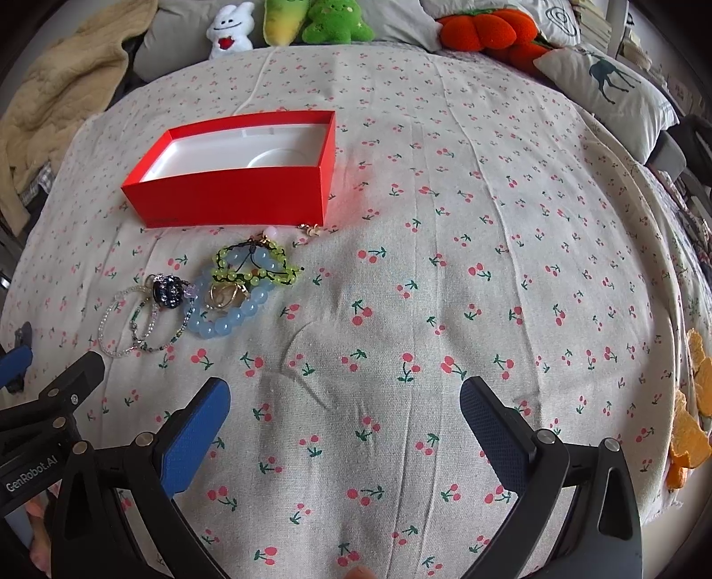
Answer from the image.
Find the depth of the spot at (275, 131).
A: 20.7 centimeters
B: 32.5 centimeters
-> A
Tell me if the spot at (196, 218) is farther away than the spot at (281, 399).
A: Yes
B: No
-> A
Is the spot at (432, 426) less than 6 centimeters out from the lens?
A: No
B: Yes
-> A
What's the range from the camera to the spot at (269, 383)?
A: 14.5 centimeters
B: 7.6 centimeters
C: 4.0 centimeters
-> A
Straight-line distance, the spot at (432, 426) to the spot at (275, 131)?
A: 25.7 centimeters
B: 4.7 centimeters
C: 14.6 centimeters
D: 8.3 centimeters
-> A
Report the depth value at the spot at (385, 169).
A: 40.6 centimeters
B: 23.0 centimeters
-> B
